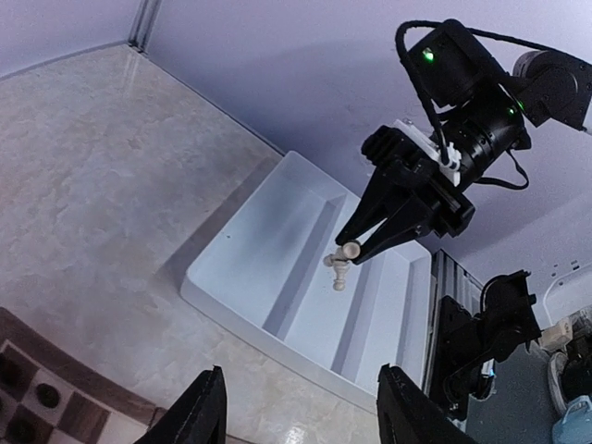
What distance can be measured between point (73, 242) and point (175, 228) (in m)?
0.107

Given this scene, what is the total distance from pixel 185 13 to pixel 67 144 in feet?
1.183

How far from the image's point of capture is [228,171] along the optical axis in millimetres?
420

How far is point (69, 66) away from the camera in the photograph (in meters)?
0.384

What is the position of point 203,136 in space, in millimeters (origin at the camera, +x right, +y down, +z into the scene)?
(-131, -121, 437)

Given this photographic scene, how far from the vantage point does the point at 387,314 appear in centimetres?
39.6

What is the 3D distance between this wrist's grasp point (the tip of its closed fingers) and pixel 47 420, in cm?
18.8

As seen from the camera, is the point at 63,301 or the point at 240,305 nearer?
the point at 63,301

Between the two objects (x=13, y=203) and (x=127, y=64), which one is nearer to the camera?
(x=13, y=203)

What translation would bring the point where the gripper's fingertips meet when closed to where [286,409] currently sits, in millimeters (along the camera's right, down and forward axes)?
(-11, 117, 167)

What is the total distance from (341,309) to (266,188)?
0.183 metres

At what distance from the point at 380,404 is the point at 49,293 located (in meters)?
0.263

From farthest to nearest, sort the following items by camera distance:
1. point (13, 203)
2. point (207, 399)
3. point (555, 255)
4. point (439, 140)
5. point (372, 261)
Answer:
point (555, 255)
point (372, 261)
point (13, 203)
point (439, 140)
point (207, 399)

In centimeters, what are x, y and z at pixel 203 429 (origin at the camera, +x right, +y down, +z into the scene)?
(-2.5, 5.4, 7.1)

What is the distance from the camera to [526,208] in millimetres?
483

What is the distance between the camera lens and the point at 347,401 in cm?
29.4

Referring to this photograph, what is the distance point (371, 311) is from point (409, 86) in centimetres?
33.5

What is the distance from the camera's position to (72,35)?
1.320 ft

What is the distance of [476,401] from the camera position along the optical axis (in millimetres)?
371

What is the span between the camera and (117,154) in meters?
0.340

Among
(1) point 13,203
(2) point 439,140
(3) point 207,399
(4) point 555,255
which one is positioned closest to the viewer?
(3) point 207,399

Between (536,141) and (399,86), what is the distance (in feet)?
0.809

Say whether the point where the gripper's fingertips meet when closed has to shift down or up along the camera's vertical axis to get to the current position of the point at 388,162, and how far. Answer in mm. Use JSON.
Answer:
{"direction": "up", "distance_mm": 85}

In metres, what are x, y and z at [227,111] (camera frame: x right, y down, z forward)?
(-0.132, -0.210, 0.586)

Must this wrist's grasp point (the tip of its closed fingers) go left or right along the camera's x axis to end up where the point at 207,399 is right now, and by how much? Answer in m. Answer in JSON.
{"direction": "left", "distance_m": 0.025}

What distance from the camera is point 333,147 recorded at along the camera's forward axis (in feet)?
1.824

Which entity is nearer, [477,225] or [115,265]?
[115,265]
